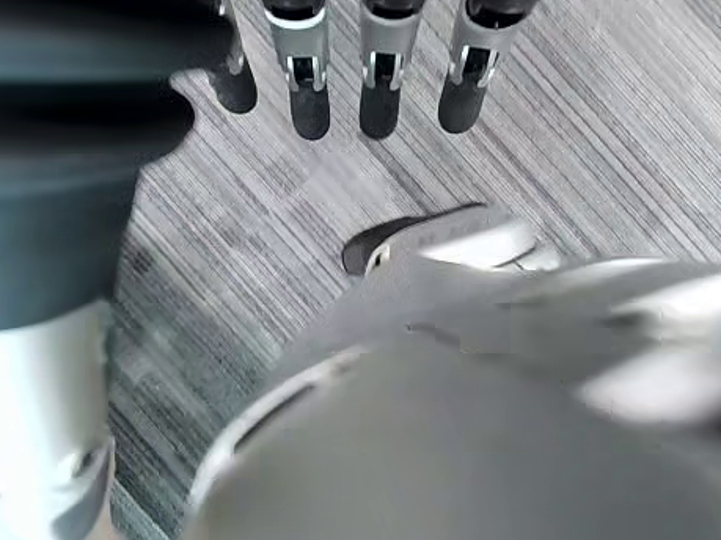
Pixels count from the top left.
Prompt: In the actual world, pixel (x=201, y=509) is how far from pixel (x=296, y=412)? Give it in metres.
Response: About 0.023 meters

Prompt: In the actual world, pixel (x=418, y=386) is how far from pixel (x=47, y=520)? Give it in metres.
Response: About 0.068 meters

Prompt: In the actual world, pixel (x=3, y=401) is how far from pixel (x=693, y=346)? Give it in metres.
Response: About 0.126 meters

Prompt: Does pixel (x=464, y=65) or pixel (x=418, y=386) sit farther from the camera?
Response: Pixel (x=464, y=65)

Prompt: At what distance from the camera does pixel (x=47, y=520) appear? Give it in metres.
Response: About 0.079 meters

